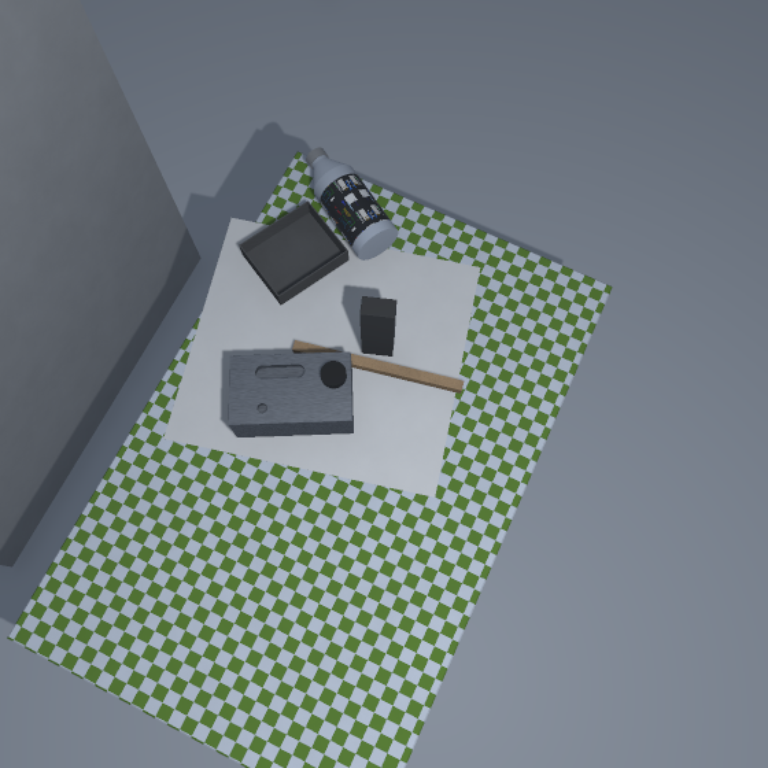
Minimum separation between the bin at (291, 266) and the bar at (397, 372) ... 6.1 centimeters
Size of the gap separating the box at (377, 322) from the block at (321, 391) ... 2.5 centimeters
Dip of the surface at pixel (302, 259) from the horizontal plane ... 0 deg
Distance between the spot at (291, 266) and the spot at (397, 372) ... 21.9 centimeters
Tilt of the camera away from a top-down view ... 17 deg
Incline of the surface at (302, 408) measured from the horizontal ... 0 deg
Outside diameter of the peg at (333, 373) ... 3.3 centimeters
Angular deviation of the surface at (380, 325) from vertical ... 0 deg
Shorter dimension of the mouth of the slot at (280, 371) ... 1.8 centimeters
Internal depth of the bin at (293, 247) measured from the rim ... 2.9 centimeters
